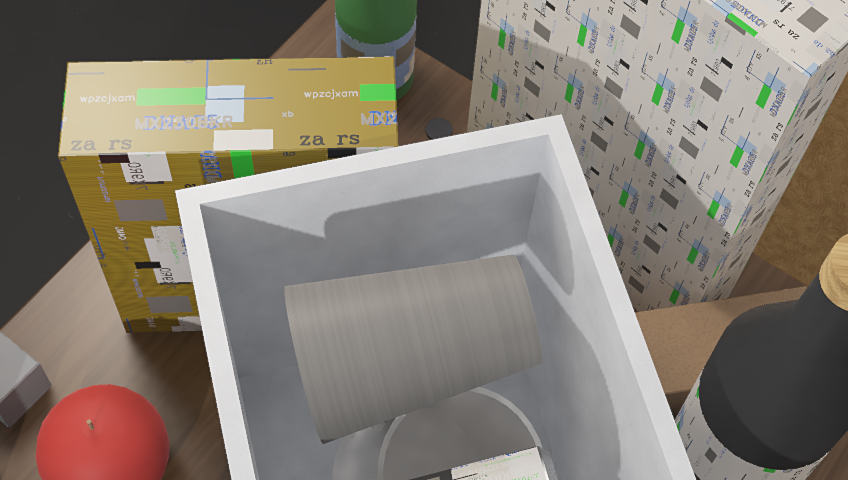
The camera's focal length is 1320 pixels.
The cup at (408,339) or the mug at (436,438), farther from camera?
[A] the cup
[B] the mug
[B] the mug
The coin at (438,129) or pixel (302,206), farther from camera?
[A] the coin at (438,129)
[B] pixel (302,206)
[A] the coin at (438,129)
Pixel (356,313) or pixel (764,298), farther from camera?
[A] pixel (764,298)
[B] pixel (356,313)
[A] pixel (764,298)
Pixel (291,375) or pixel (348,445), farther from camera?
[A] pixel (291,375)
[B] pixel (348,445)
[A] pixel (291,375)
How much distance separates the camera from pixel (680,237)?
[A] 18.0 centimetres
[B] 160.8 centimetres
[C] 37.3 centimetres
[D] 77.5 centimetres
[D] 77.5 centimetres
